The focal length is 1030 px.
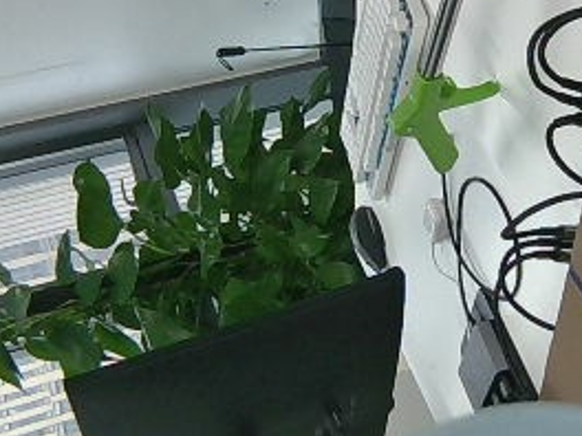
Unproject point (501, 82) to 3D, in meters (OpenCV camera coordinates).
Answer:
(0.203, -0.132, 0.978)

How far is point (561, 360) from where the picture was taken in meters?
0.817

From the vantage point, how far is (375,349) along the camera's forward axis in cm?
105.4

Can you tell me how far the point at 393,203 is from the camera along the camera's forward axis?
57.53 inches

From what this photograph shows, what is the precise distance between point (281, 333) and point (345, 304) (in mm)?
65

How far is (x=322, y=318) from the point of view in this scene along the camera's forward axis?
3.217 ft

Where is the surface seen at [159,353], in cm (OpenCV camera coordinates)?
(-11.2, 11.8, 93.6)

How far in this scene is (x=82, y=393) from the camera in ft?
3.073

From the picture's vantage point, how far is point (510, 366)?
1.107 meters

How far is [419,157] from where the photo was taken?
1.289 meters

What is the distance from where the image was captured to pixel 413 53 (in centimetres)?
115.2

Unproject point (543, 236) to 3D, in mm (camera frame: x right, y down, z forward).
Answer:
(212, 17, 849)

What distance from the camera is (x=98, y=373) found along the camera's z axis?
3.029 ft
